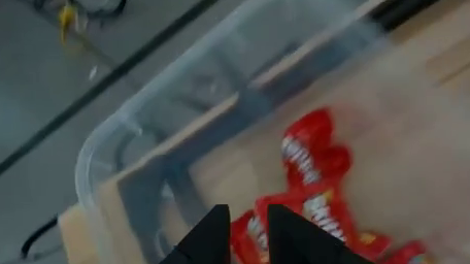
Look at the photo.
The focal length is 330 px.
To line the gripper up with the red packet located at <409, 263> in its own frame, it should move 13 centimetres to the right and 10 centimetres down.
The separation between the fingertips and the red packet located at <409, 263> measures 20 centimetres.
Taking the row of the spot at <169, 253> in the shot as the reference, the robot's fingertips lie above it.
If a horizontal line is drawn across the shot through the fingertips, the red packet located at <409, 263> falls below it.
